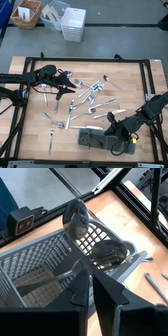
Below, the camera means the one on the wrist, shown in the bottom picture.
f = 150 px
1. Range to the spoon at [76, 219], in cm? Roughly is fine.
20 centimetres
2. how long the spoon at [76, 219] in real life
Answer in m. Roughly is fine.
0.06 metres
